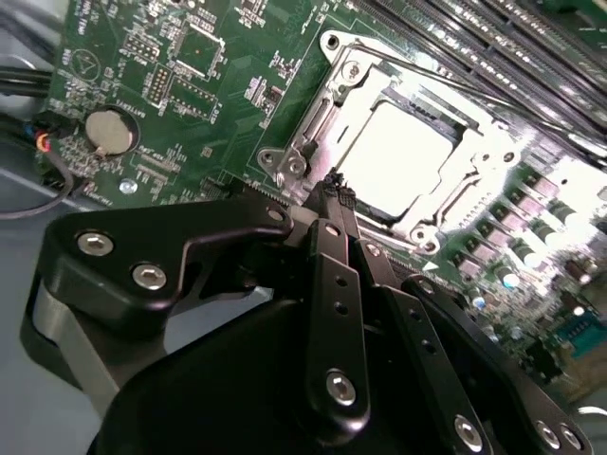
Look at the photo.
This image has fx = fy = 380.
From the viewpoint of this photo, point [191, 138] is 16.9cm away.
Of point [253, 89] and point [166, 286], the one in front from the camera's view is point [166, 286].
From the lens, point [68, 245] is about 6.8cm away.
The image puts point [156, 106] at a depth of 16.3cm.
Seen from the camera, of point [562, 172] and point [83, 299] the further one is point [562, 172].
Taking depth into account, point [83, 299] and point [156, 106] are 11.8cm apart.
